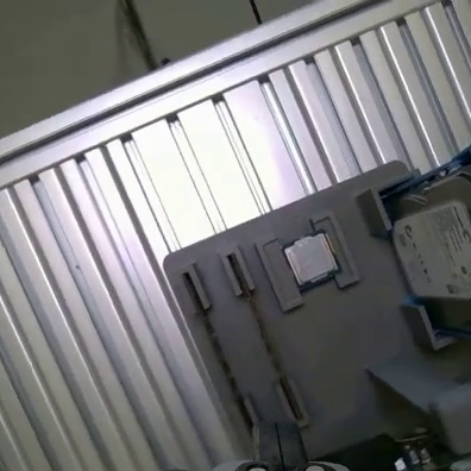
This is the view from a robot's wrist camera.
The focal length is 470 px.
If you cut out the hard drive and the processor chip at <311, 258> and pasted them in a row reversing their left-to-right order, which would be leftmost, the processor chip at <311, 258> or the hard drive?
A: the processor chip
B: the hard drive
B

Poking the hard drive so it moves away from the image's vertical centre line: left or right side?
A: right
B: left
B

